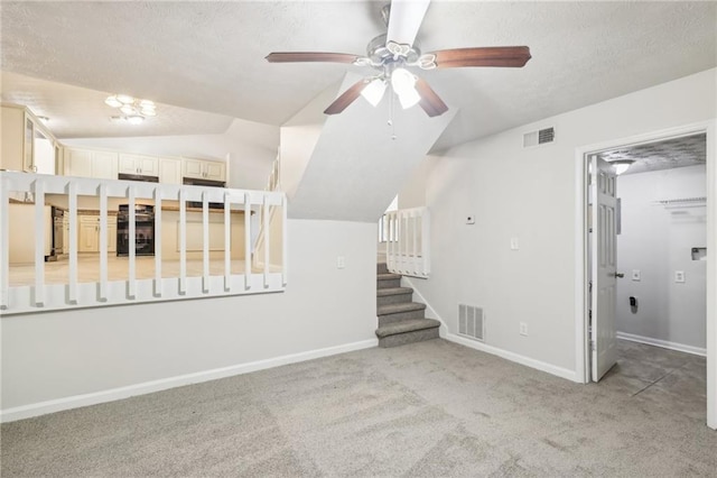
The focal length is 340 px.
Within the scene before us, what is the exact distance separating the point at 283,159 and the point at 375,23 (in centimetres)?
191

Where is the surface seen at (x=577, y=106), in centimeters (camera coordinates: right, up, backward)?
(187, 113, -289)

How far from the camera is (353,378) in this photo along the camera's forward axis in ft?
9.77

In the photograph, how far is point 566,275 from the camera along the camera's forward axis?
3031 mm

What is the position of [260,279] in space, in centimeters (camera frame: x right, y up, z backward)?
(-93, -39, -322)

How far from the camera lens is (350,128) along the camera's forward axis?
2850mm

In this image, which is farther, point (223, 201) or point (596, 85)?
point (223, 201)

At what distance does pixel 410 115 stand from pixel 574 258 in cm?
190

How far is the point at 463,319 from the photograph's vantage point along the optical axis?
13.1 feet

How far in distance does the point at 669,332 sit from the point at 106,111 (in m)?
7.99

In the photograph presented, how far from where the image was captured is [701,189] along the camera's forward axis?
3.84m

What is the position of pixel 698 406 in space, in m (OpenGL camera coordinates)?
(2.50, -1.23, -2.48)

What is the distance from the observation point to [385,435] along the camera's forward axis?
2.09 metres

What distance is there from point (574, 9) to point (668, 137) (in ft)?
4.78

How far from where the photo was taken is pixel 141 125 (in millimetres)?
5812

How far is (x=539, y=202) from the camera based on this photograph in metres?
3.23

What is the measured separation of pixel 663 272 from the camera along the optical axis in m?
4.11

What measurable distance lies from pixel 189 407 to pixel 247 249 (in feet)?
4.37

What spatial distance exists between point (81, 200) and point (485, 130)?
22.8 feet

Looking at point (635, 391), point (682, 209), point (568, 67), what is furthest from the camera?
point (682, 209)

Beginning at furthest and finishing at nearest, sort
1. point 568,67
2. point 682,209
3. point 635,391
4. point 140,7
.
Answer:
point 682,209, point 635,391, point 568,67, point 140,7

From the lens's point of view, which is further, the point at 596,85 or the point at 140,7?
the point at 596,85

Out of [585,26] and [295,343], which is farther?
[295,343]
